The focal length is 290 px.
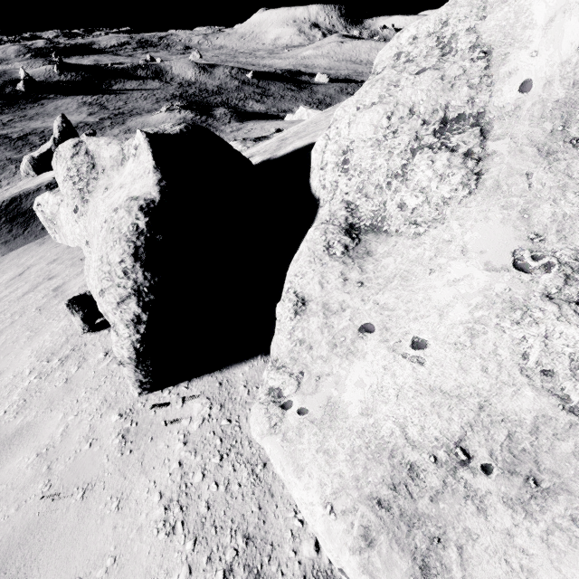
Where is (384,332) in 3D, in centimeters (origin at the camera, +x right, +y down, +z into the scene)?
(56, 25, 172)

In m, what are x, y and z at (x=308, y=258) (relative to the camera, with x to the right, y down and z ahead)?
(0.15, -0.24, 2.22)

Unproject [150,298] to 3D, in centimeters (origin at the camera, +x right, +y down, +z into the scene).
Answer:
(-106, 7, 221)

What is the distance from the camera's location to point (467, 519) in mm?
1179

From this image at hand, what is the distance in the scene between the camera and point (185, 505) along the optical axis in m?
1.86

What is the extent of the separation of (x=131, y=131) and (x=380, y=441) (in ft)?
177

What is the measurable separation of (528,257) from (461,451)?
1061mm

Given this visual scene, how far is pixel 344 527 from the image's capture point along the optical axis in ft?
4.04

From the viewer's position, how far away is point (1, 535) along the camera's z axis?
6.98ft

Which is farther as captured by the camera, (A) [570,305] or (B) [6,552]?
(B) [6,552]

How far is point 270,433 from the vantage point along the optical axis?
1678 millimetres

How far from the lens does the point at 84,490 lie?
220 centimetres

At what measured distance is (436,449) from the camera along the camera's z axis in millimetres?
1311

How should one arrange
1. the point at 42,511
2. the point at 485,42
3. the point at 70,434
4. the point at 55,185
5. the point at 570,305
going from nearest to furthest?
the point at 570,305, the point at 485,42, the point at 42,511, the point at 70,434, the point at 55,185

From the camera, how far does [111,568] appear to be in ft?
5.59

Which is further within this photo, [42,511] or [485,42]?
[42,511]

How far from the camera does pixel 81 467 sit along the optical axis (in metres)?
2.39

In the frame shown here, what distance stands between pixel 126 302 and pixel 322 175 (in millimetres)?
1984

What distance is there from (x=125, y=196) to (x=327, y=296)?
194cm

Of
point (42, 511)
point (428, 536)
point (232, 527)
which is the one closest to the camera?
point (428, 536)

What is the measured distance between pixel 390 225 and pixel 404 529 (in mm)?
1749

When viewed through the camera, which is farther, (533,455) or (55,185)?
(55,185)

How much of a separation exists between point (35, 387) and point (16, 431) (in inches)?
30.1
